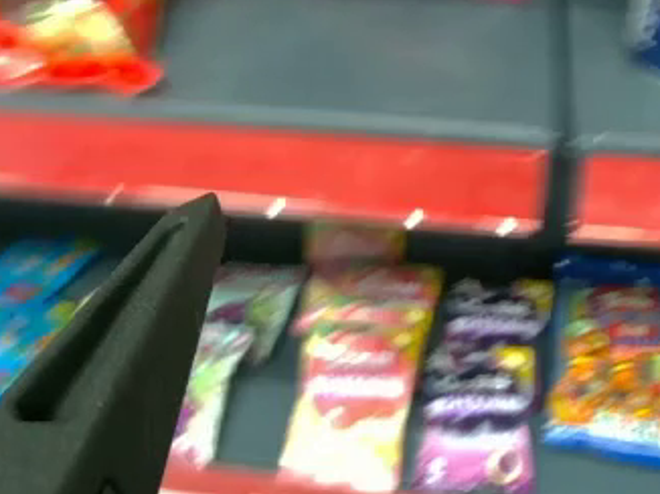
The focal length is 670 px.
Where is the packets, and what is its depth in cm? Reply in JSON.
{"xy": [452, 379], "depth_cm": 68.5}
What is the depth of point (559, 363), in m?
0.676
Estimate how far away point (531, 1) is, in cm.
43.4
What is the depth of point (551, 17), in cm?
41.8
